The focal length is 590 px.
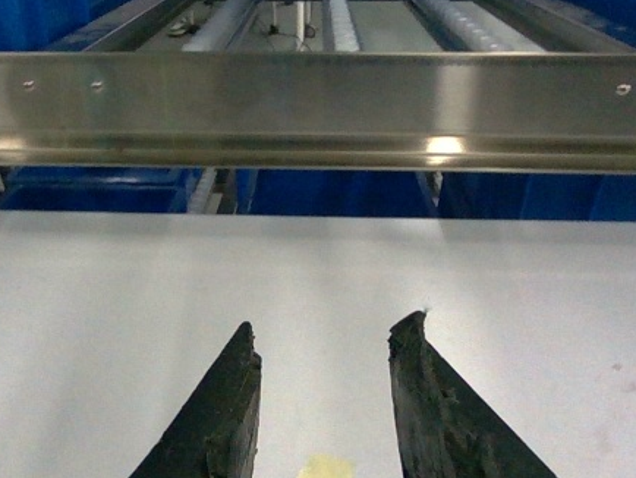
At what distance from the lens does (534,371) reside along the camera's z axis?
44.7 cm

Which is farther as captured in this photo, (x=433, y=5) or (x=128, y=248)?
(x=433, y=5)

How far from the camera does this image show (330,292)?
500 mm

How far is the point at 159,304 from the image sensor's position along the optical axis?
0.482 m

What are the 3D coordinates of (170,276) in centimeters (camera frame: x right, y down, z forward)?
(-12.7, 3.2, 50.7)

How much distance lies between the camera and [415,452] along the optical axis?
3.54 inches

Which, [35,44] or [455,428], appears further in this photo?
[35,44]

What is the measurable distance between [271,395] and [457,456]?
357 millimetres

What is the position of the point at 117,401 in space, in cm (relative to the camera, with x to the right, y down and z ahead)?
(-13.9, 11.3, 40.9)

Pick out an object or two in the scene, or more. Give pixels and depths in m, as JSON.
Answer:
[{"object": "small yellow scrap", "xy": [324, 474], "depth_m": 0.373}]

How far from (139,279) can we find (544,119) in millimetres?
355

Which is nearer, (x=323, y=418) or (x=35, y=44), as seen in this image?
(x=323, y=418)

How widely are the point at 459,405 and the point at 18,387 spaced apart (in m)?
0.414

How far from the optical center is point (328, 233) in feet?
1.824

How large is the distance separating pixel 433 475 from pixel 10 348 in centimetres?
43.8

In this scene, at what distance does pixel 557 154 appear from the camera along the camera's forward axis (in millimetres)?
495

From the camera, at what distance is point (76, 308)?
0.474 meters

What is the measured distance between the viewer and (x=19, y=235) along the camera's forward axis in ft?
1.777
